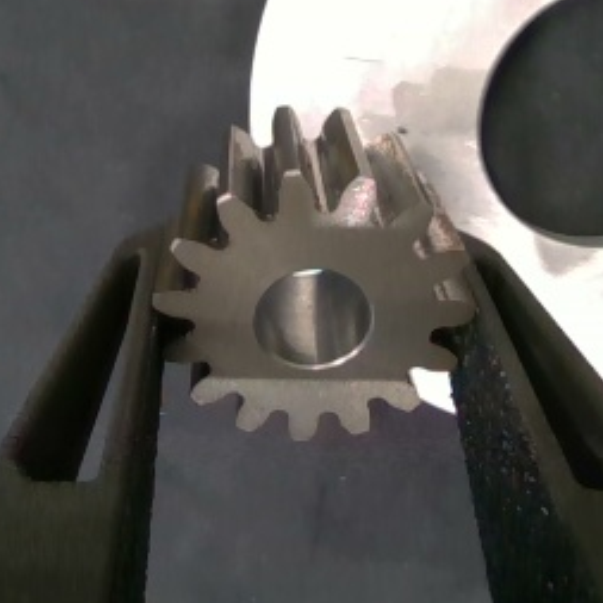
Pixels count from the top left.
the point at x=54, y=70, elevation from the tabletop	0 mm
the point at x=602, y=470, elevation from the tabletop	86 mm
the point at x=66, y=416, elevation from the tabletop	85 mm
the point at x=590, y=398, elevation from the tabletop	78 mm
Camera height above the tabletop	157 mm
